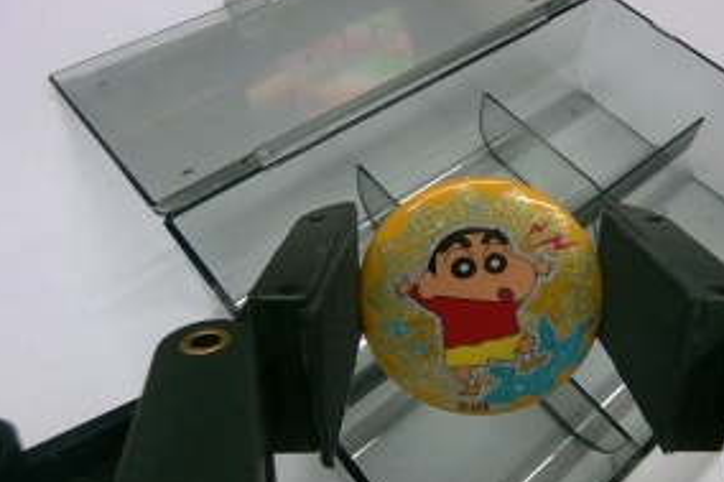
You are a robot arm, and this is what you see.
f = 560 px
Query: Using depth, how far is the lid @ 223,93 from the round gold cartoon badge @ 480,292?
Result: About 18.9 centimetres apart.
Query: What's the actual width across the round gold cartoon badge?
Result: Probably around 3.9 centimetres.
